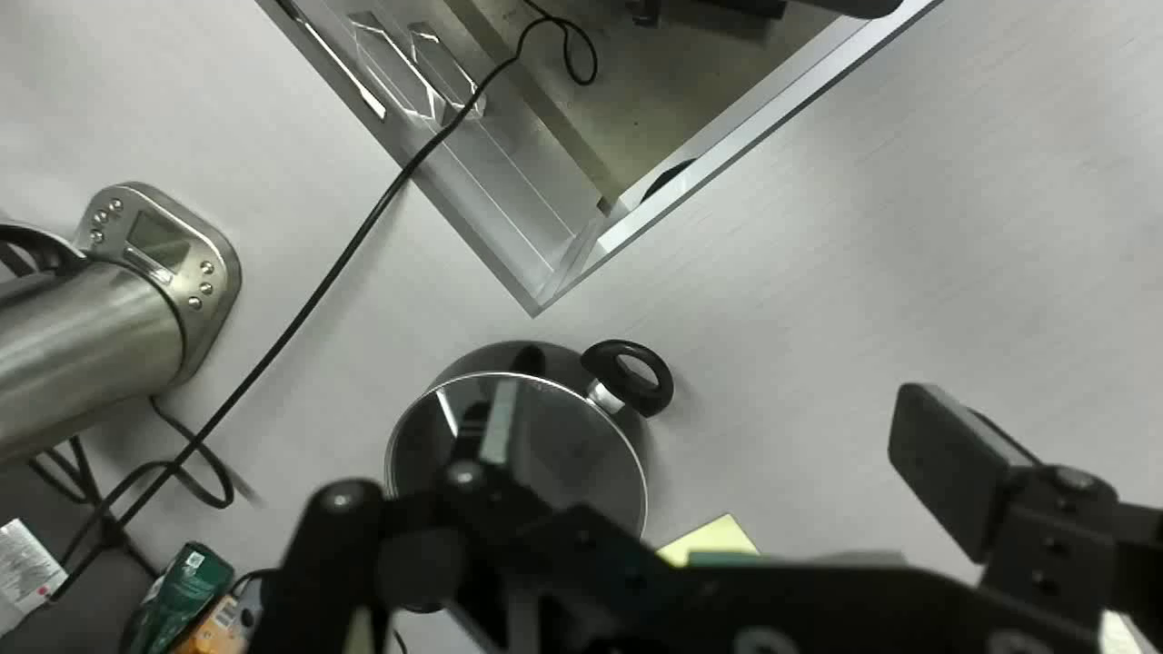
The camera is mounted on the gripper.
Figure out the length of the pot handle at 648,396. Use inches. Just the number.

3.1

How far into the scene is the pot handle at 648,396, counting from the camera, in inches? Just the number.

22.0

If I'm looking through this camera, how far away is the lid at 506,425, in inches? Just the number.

5.2

